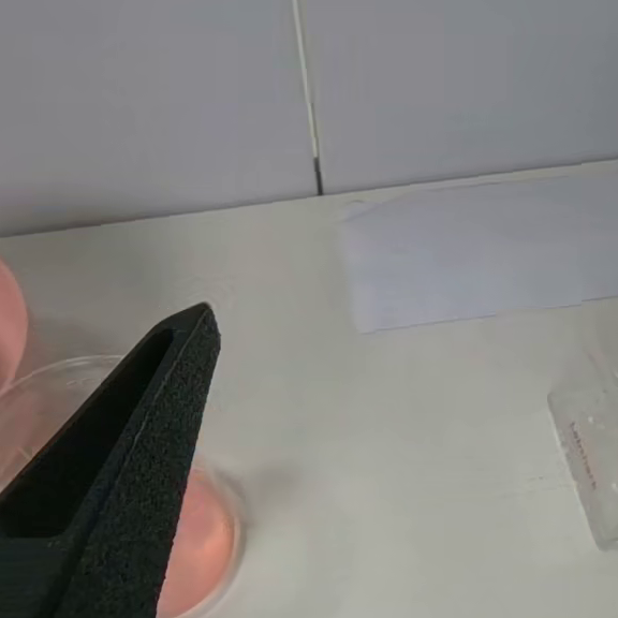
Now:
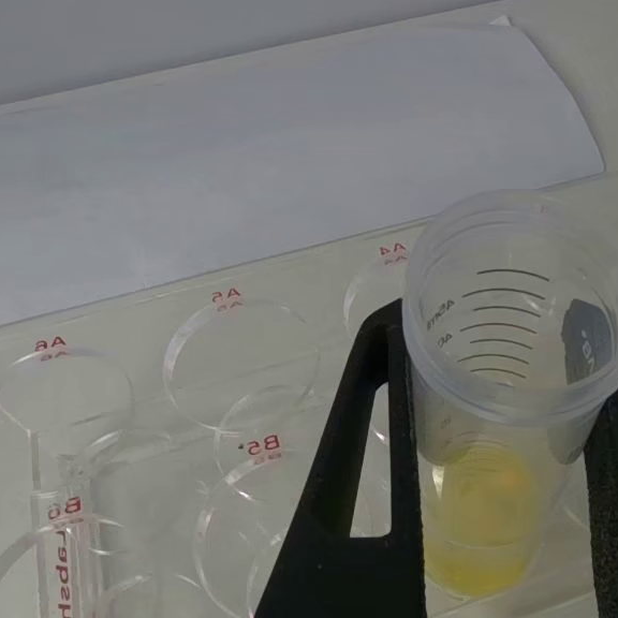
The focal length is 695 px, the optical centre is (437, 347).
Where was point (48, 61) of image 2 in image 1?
[487, 160]
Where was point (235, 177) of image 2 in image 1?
[606, 245]
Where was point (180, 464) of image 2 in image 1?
[605, 402]
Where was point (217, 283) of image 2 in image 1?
[606, 307]
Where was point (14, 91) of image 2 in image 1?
[461, 174]
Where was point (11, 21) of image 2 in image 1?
[482, 139]
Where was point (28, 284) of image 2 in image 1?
[502, 295]
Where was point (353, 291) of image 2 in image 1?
out of view
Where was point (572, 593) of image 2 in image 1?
out of view
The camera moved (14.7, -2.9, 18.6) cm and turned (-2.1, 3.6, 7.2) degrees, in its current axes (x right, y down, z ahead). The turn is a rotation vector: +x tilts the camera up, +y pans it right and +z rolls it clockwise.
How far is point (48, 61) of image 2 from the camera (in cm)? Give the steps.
In image 1: (487, 160)
Lens distortion: small
Without the rotation = (487, 160) rotated by (2.1, -3.6, -7.2) degrees = (418, 131)
Parallax in x = 418 - 48 = 370 px
Pixels from centre = 418 - 437 = -19 px
Depth = (focal length · move right - pixels from centre · move ahead) / parallax = (695 · 14.7 - (-19) · 18.6) / 370 = (10216.5 - (-353.4)) / 370 = 10569.9 / 370 = 28.6 cm
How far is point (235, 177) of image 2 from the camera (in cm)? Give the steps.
In image 1: (606, 245)
Lens distortion: small
Without the rotation = (606, 245) rotated by (2.1, -3.6, -7.2) degrees = (546, 203)
Parallax in x = 546 - 235 = 311 px
Pixels from centre = 546 - 437 = 109 px
Depth = (focal length · move right - pixels from centre · move ahead) / parallax = (695 · 14.7 - 109 · 18.6) / 311 = (10216.5 - 2027.4) / 311 = 8189.1 / 311 = 26.3 cm
